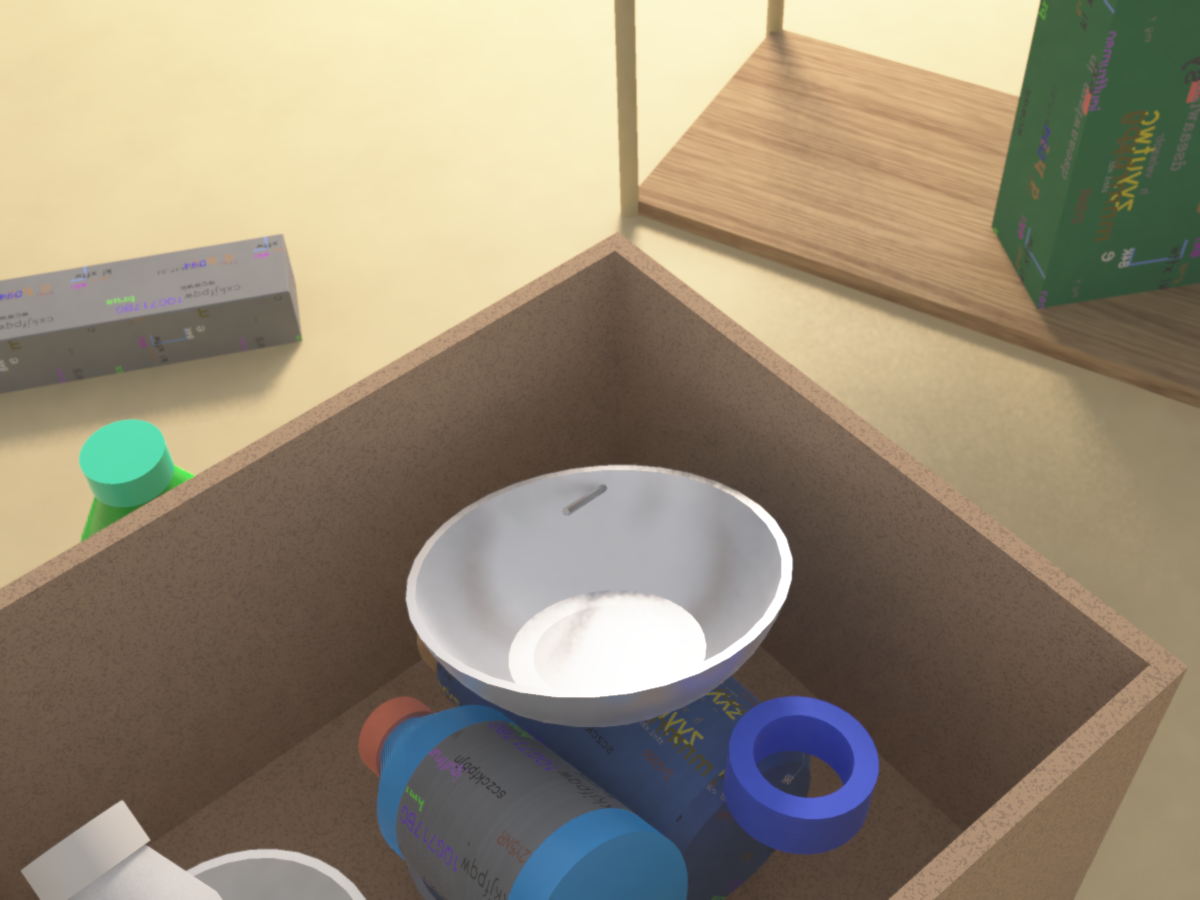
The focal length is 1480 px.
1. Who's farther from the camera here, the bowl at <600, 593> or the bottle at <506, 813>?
the bowl
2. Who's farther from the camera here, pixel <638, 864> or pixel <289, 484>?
pixel <289, 484>
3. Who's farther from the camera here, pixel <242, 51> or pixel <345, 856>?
pixel <242, 51>
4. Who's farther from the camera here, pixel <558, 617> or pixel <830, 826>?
pixel <558, 617>
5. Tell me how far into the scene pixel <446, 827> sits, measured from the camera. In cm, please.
46.2 centimetres
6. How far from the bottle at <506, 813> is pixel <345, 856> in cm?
15.8 centimetres
